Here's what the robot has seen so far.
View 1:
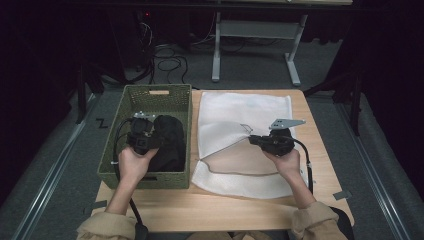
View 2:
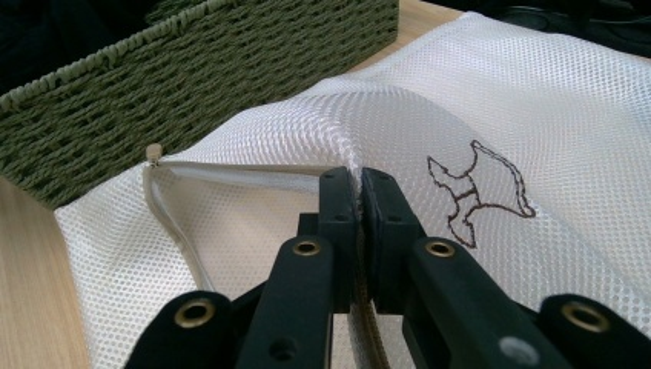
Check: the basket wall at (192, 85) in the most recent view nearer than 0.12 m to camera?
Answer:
No
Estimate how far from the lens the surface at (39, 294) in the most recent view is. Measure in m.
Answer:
I'd estimate 0.233 m.
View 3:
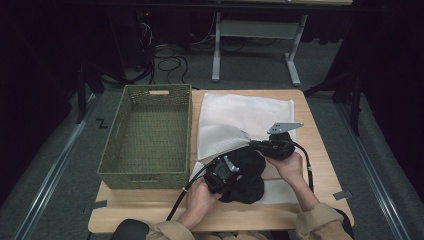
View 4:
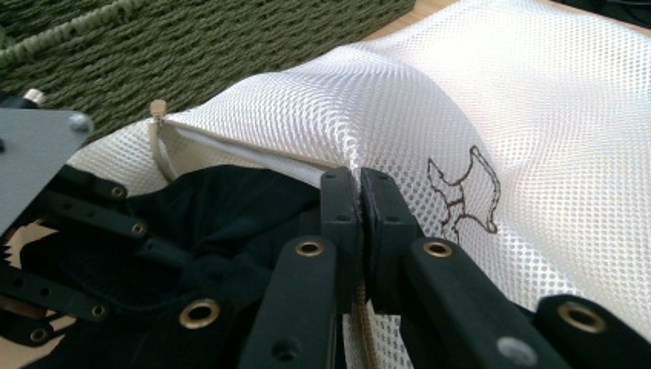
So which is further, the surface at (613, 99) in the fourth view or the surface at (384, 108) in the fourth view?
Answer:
That would be the surface at (613, 99) in the fourth view.
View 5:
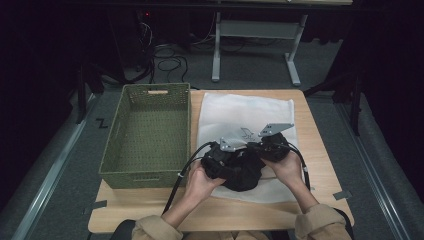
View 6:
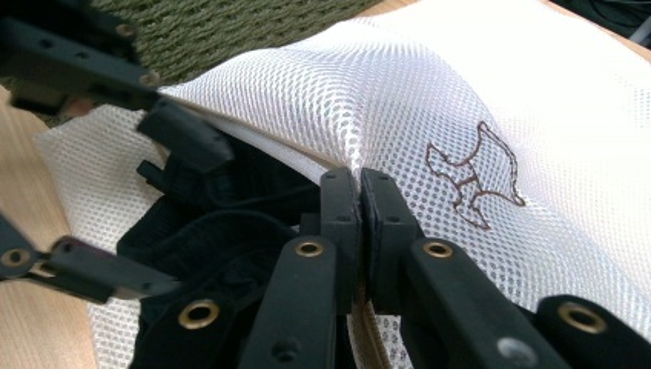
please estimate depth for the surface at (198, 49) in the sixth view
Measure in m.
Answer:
I'd estimate 0.237 m.
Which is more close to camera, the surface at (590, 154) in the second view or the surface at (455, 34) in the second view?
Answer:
The surface at (590, 154) in the second view sits closer.
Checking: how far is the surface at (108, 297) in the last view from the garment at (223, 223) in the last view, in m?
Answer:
Estimated: 0.069 m.
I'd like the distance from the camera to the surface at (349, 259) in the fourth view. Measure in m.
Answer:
0.081 m from the camera.
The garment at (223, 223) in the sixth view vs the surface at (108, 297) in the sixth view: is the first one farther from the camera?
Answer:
Yes
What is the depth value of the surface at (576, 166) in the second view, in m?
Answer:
The camera is 0.236 m from the surface at (576, 166) in the second view.
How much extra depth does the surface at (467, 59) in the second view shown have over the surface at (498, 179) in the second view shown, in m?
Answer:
0.095 m.
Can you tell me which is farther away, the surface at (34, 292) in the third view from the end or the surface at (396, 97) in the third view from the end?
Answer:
The surface at (396, 97) in the third view from the end is farther.
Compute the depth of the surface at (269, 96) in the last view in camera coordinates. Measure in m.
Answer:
0.165 m or so.
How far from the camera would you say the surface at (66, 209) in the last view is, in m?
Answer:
That's 0.219 m.
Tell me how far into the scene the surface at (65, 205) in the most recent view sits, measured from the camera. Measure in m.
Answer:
That's 0.221 m.
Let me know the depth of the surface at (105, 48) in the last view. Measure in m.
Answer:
Estimated at 0.135 m.
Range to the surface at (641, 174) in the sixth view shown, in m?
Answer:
Approximately 0.247 m.
